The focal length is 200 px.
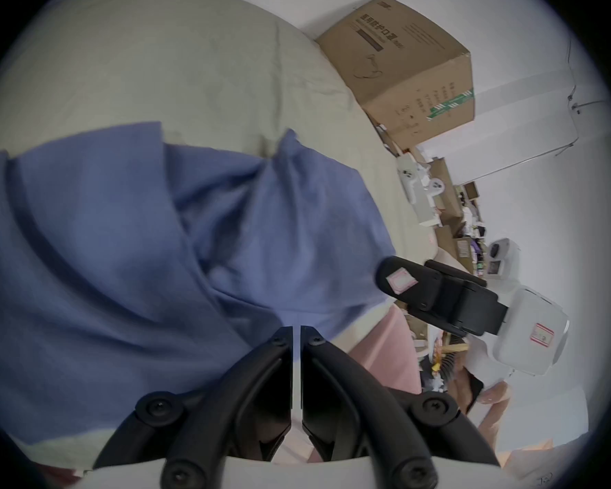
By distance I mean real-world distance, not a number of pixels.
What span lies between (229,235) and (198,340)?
0.066 m

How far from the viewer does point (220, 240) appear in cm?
11.4

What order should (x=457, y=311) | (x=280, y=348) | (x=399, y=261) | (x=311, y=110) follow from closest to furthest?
(x=280, y=348), (x=457, y=311), (x=399, y=261), (x=311, y=110)

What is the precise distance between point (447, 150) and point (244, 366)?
280.3 centimetres

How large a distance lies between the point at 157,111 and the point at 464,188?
2879 mm

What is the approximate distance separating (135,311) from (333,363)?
10.1cm

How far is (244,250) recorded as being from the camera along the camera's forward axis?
11.6cm

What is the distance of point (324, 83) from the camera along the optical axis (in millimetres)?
372

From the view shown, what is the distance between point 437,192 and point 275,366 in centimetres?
86.2

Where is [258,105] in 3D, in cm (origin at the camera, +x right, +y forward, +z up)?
(-5.1, 18.1, 15.9)

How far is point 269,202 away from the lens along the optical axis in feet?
0.454

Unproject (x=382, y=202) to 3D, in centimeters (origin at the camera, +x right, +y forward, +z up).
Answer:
(15.4, 36.9, 8.5)

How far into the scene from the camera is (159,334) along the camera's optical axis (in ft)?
0.253

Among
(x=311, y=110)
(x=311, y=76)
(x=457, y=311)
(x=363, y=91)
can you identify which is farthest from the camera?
(x=363, y=91)

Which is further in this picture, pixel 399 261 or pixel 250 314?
pixel 399 261

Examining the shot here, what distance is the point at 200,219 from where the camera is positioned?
0.107 metres

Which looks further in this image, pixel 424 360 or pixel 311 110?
pixel 424 360

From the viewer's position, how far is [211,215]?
4.41 inches

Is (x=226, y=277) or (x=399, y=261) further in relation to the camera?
(x=399, y=261)

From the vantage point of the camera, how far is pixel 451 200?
1231mm

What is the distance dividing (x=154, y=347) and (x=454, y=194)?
5.795ft

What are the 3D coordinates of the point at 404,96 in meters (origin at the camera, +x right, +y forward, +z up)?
(0.365, 0.520, 0.535)
